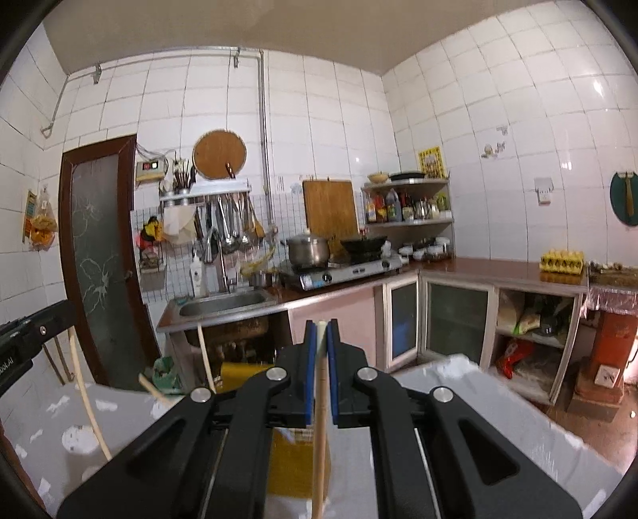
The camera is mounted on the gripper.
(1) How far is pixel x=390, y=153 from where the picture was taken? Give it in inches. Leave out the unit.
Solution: 84.5
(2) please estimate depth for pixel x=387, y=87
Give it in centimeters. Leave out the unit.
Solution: 205.5
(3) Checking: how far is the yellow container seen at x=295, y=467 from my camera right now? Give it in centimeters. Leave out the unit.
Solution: 18.9
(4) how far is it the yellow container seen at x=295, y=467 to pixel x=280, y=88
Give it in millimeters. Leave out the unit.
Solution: 2146
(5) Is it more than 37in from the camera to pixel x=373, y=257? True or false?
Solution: true
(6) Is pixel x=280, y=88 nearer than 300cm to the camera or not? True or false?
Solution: true
